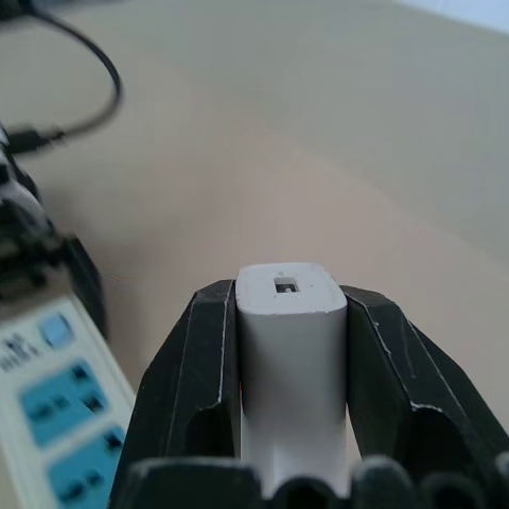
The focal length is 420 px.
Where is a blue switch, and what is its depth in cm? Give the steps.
Position in the image: (55, 328)
Edges: (44, 337), (69, 325)
Span in the image = √((69 − 44)² + (337 − 325)²) = 28 px
Actual span ≈ 1.5 cm
Depth = focal length × actual span ÷ span in the image = 420 × 1.5 ÷ 28 = 22.5 cm
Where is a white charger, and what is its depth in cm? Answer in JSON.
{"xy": [291, 302], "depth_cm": 8.2}
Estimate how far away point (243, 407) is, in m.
0.086
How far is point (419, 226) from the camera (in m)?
0.321
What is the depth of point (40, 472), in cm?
18.3
